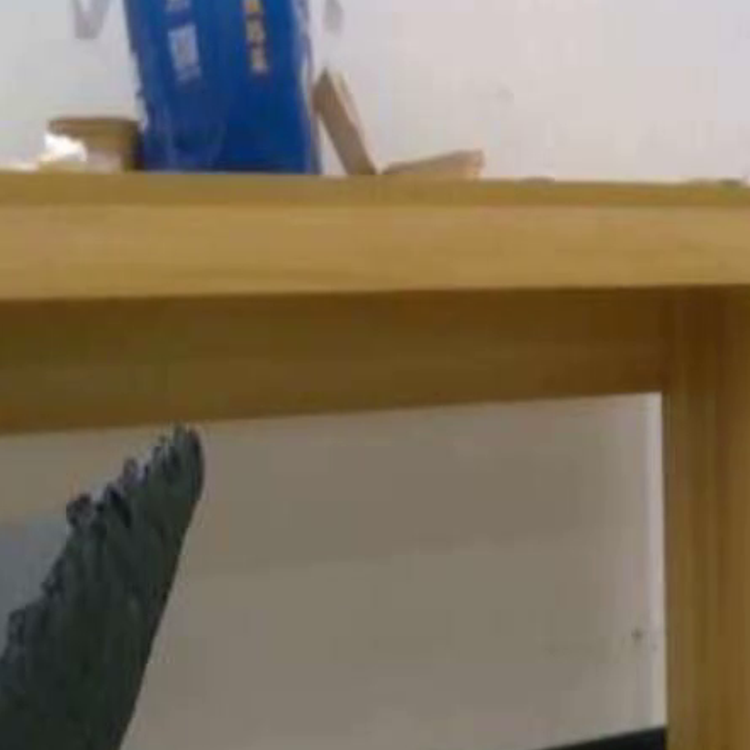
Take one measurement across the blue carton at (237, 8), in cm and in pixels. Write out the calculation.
Actual size ≈ 21.0 cm
Edges: (128, 20), (306, 1)
Size in pixels = √((306 - 128)² + (20 - 1)²) = 179 px
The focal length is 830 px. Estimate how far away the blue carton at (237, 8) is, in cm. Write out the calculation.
Depth = focal length × actual size / size in pixels = 830 × 21.0 / 179 = 97.4 cm
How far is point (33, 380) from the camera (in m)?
1.206
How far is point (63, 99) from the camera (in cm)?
130.4
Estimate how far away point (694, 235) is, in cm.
116.4
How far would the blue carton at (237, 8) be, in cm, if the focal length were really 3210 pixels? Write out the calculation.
Depth = focal length × actual size / size in pixels = 3210 × 21.0 / 179 = 376.6 cm
